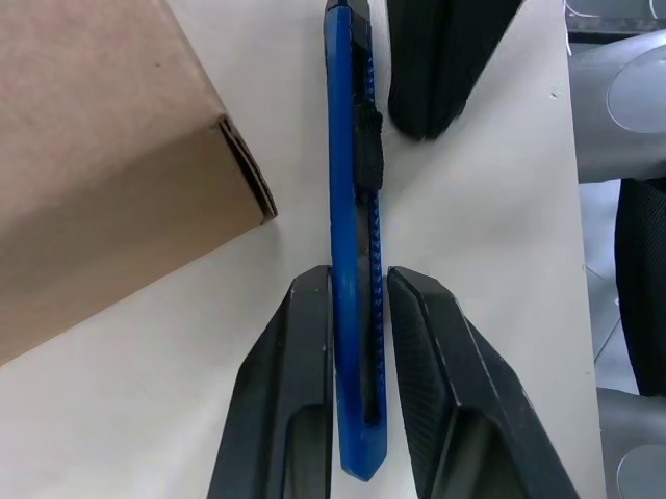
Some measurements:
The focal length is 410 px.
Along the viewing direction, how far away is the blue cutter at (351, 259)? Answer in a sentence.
The distance from the camera to the blue cutter at (351, 259) is 0.094m.
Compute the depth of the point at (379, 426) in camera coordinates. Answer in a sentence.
From where the picture was taken, the point at (379, 426) is about 0.091m away.
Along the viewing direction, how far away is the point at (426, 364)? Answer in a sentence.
The depth of the point at (426, 364) is 0.067m.
